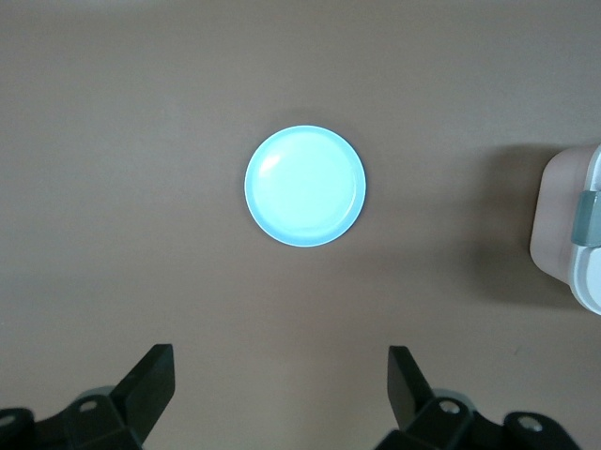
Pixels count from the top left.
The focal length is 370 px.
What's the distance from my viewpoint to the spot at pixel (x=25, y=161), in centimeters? 58.5 cm
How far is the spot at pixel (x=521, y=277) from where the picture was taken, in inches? 23.2 in
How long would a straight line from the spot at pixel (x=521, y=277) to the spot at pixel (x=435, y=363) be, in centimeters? 20.1 cm
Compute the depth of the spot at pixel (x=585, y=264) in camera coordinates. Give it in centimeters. 43.0 cm
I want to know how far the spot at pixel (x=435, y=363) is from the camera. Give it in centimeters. 61.6 cm
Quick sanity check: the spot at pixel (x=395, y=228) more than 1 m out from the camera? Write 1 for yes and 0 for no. 0
